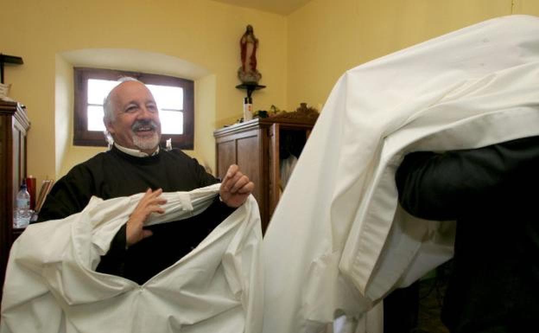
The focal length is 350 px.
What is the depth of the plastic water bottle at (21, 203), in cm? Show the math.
Edge pixels: (26, 179), (21, 228)
Physical span ≈ 29.0 cm
Span in pixels = √((26 − 21)² + (228 − 179)²) = 49 px
Depth = focal length × physical span / span in pixels = 350 × 29.0 / 49 = 207.1 cm
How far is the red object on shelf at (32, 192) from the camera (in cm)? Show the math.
Edge pixels: (31, 176), (31, 209)
Physical span ≈ 22.2 cm
Span in pixels = 209 − 176 = 33 px
Depth = focal length × physical span / span in pixels = 350 × 22.2 / 33 = 235.5 cm
